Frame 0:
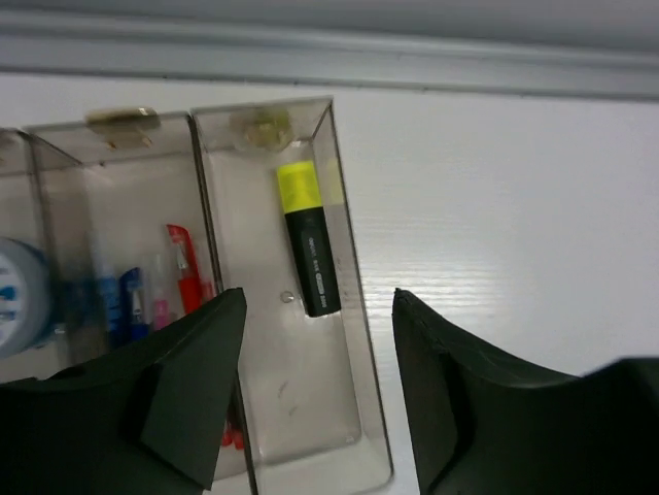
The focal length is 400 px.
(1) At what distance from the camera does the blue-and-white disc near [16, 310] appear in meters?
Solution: roughly 0.188 metres
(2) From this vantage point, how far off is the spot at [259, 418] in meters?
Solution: roughly 0.274 metres
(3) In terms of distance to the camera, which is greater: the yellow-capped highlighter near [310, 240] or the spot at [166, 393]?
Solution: the yellow-capped highlighter near [310, 240]
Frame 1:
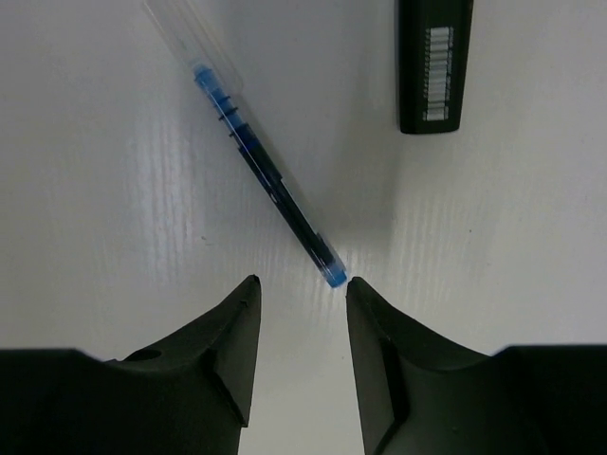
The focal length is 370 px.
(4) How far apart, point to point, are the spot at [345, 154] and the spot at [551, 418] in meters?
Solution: roughly 0.139 metres
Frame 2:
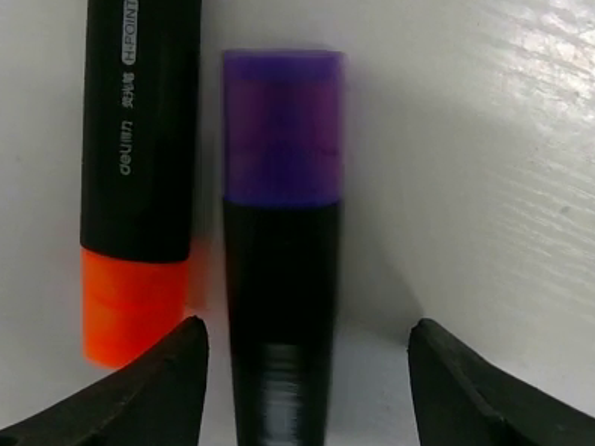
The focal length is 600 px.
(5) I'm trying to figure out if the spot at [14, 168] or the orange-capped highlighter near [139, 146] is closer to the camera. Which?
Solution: the orange-capped highlighter near [139, 146]
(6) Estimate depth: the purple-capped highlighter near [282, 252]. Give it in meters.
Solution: roughly 0.131 metres
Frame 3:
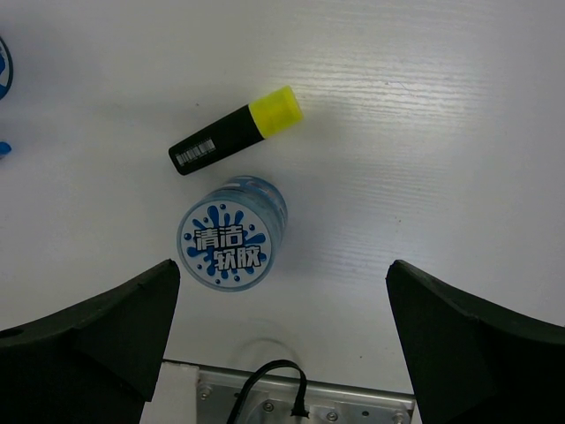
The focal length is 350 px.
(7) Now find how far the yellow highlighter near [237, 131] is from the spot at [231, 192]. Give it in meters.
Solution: roughly 0.054 metres
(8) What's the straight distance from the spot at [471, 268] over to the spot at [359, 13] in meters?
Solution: roughly 0.210 metres
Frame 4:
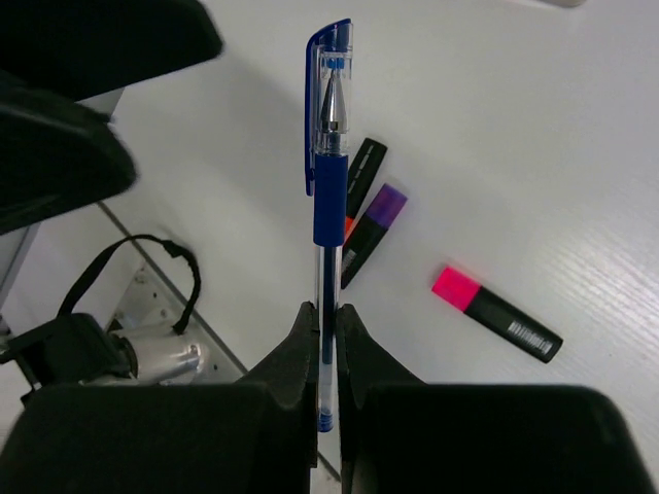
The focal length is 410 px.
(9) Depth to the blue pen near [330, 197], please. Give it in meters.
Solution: roughly 0.125 metres
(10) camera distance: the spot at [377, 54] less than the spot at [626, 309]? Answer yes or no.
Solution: no
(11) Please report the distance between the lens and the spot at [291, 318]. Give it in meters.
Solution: roughly 0.417 metres
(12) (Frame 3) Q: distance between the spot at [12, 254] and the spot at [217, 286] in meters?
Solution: roughly 0.227 metres
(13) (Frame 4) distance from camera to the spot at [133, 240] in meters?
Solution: roughly 0.514 metres
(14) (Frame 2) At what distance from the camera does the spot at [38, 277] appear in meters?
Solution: roughly 0.165 metres
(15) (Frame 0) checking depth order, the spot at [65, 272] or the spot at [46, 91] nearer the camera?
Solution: the spot at [65, 272]
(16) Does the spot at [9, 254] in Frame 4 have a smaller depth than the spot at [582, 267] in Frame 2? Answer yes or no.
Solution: no
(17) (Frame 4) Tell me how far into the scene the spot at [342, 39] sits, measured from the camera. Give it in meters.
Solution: roughly 0.110 metres
